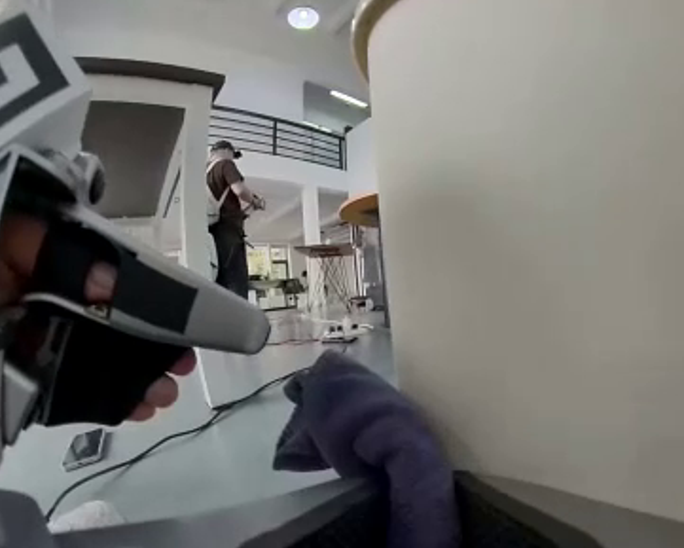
### How far does the dark grey cloth seen at column 415, row 533 lie from the point of view of this shot (millimeters)? Digits only.
66

### How far does the camera sit from the spot at column 220, row 120 (millimeters)? Digits only.
5026

### Ranking the spot at column 211, row 471 and the spot at column 311, row 224 by distance from the camera, which comes out farther?
spot at column 311, row 224

### Checking: how far is the spot at column 315, row 145 from my camera right now (millimeters)? Digits only.
5988

### How far is the spot at column 343, row 332 beyond the spot at column 438, row 473 as seen from the camera (millimeters)? Digits only.
1389

